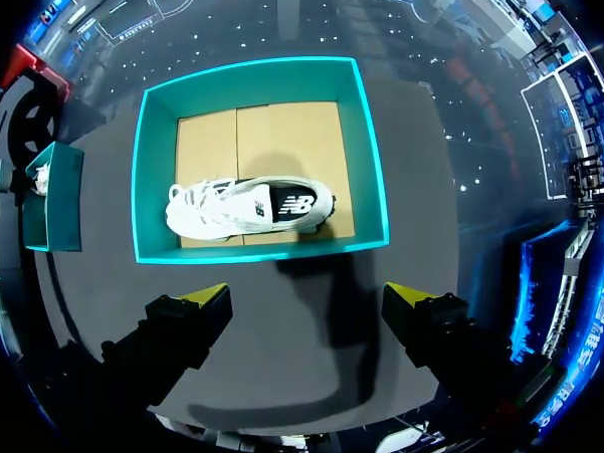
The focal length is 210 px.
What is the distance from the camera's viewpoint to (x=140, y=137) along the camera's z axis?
252 millimetres

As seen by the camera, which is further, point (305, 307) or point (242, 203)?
point (305, 307)

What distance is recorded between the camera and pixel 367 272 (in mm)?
408

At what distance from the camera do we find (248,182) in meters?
0.292

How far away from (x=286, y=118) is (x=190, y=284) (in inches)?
15.65

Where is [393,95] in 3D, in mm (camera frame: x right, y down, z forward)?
(219, -310, 407)

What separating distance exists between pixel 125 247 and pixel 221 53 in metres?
0.543

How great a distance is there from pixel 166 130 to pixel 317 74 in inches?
12.23

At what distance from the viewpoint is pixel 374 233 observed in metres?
0.301

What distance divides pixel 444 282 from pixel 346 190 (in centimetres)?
33.4

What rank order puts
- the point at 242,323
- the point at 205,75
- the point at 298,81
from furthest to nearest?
the point at 242,323 → the point at 298,81 → the point at 205,75

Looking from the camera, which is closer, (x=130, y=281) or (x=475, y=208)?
(x=130, y=281)

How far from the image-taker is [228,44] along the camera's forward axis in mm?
384

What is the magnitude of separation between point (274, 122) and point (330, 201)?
220 millimetres

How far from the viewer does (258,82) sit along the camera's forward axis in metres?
0.307

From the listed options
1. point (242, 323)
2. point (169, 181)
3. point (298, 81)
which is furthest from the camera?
point (242, 323)

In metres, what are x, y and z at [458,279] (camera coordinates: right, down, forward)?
(0.399, 0.145, 0.427)

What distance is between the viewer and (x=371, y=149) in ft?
0.885

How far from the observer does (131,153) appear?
0.379 metres

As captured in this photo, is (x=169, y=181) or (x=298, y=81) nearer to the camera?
(x=298, y=81)

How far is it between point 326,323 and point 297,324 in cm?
5.7

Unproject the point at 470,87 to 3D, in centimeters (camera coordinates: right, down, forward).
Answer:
(56.1, -44.8, 42.2)

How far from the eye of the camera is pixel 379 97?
1.329ft
